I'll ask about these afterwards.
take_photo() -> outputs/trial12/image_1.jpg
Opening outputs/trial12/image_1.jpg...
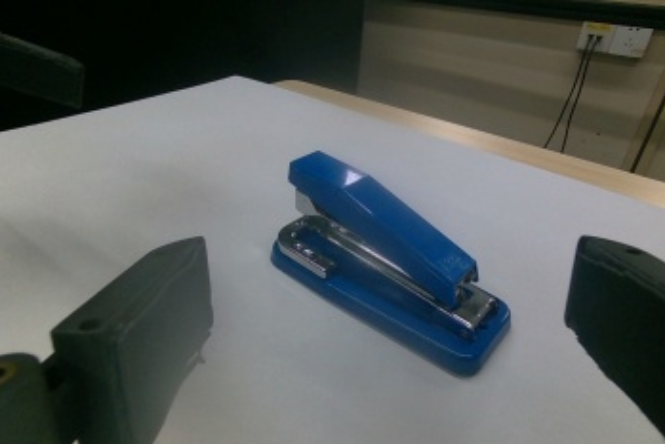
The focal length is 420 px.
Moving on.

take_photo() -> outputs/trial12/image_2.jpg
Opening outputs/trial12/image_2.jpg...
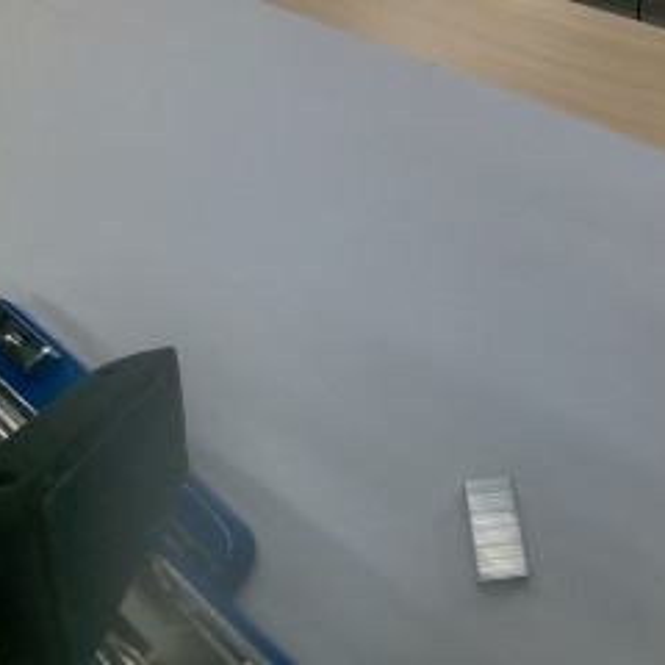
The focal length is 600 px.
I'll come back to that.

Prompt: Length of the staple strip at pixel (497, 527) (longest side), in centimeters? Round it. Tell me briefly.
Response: Around 2 centimetres long.

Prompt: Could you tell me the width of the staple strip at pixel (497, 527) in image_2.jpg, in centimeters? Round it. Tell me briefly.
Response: Approximately 1 centimetre.

